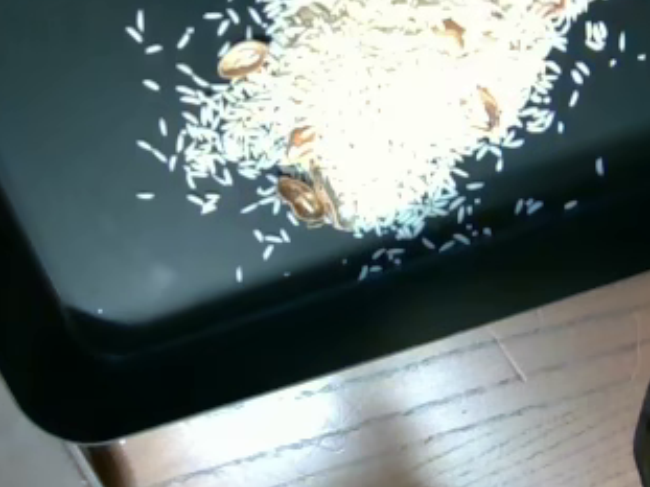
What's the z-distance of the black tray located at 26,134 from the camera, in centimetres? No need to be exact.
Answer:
24 centimetres
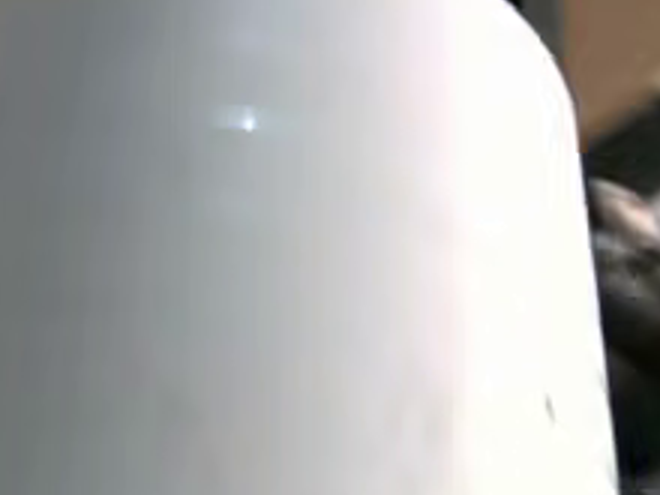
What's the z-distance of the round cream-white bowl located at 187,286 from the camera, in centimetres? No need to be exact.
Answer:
7 centimetres
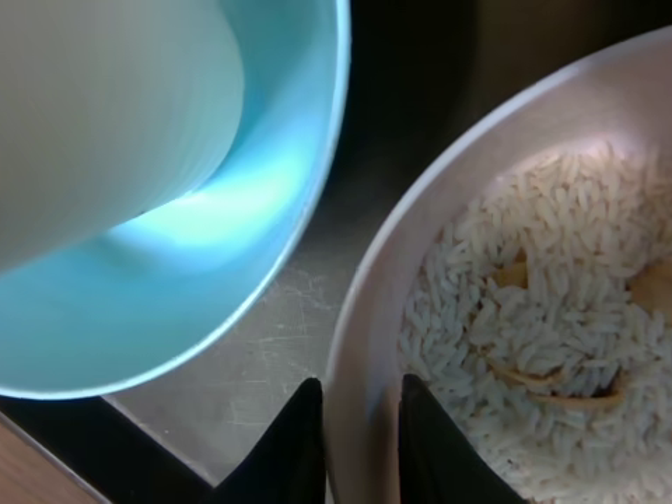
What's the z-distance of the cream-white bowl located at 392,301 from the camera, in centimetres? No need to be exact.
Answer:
10 centimetres
